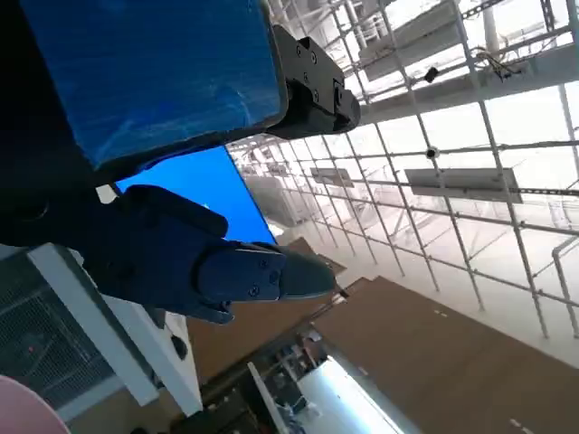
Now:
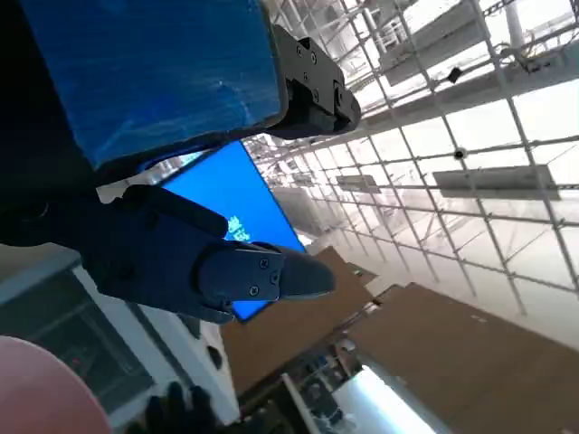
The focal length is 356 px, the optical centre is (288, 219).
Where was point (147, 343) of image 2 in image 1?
[108, 332]
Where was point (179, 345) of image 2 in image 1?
[141, 335]
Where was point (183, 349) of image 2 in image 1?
[145, 339]
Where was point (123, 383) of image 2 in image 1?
[80, 373]
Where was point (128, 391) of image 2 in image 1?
[85, 381]
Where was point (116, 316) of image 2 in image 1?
[74, 304]
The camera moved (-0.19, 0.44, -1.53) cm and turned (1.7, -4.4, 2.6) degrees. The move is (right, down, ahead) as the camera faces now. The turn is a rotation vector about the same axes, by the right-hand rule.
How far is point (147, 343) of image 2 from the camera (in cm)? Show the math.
Match in image 1: (108, 332)
Lens distortion: small
Corrected for the turn = (108, 332) rotated by (-1.7, 4.4, -2.6) degrees = (145, 347)
Parallax in y = 347 - 343 = 4 px, too small to triangulate
Estimated depth ≈ 89.9 cm
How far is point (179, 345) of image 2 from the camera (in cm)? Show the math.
Match in image 1: (141, 335)
Lens distortion: small
Corrected for the turn = (141, 335) rotated by (-1.7, 4.4, -2.6) degrees = (176, 349)
Parallax in y = 349 - 345 = 4 px, too small to triangulate
Estimated depth ≈ 91.0 cm
